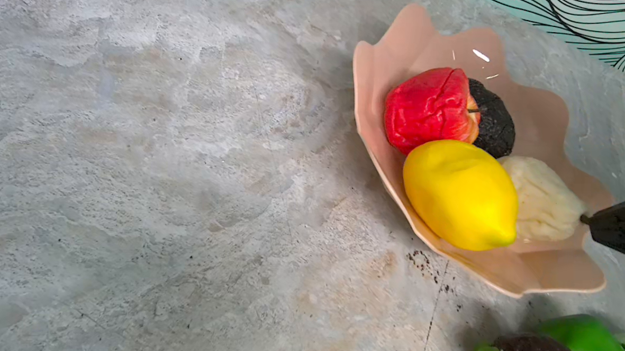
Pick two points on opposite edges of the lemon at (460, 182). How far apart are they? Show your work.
True span ≈ 6.9 cm
Edge pixels: (460, 141), (460, 248)
Apparent span = 248 − 141 = 107 px
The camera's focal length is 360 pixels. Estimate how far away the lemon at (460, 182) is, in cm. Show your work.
Depth = focal length × true span / apparent span = 360 × 6.9 / 107 = 23.2 cm
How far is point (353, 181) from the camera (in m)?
0.295
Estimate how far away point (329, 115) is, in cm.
31.8
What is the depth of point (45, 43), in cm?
24.5
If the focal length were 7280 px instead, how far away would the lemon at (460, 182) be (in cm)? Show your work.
Depth = focal length × true span / apparent span = 7280 × 6.9 / 107 = 469.5 cm
